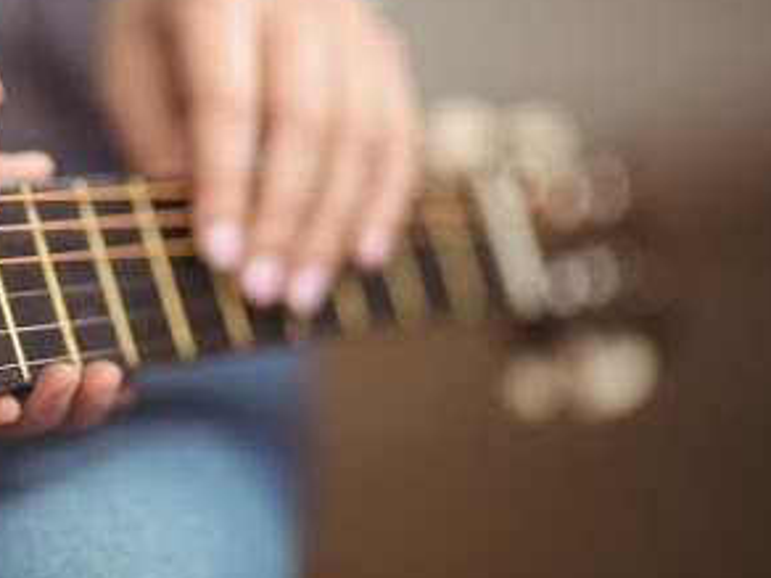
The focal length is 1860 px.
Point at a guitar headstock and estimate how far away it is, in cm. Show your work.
Pixel: (558, 257)
Opposite edges: (502, 109), (619, 415)
Size in pixels = sqrt((619 - 502)^2 + (415 - 109)^2) = 328 px
Physical size: about 13.0 cm
Distance from the camera = focal length * physical size / size in pixels = 1860 * 13.0 / 328 = 73.7 cm
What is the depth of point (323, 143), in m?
0.639
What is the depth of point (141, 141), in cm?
68.0
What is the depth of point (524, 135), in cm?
72.6
